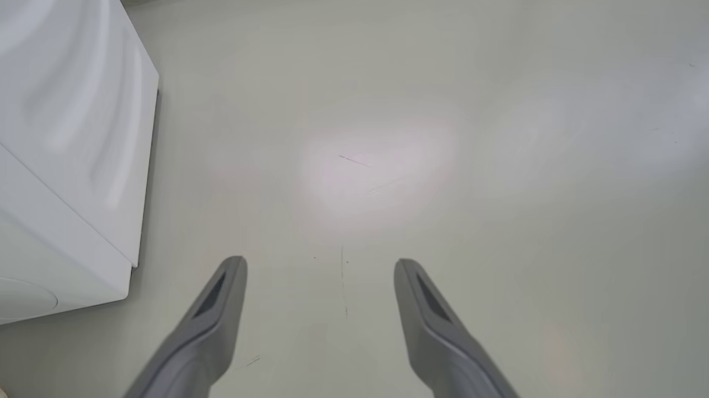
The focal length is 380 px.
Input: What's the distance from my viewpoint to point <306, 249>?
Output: approximately 400 millimeters
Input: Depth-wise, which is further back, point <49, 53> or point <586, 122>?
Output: point <586, 122>
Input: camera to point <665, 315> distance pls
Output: approximately 335 millimeters
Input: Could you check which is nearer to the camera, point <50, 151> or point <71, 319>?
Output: point <50, 151>
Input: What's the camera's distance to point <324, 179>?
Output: approximately 453 millimeters
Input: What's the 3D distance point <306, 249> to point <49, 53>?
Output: approximately 308 millimeters
